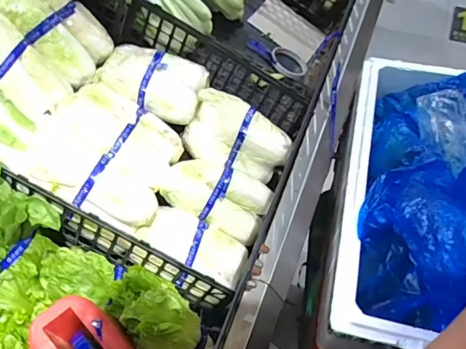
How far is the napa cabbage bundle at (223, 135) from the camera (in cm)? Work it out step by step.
Edges: (189, 123), (287, 159)
True size ~ 17.7 cm
Apparent size = sqrt((287 - 189)**2 + (159 - 123)**2) = 104 px
Focal length ~ 430 px
Depth = focal length * true size / apparent size = 430 * 17.7 / 104 = 73.2 cm
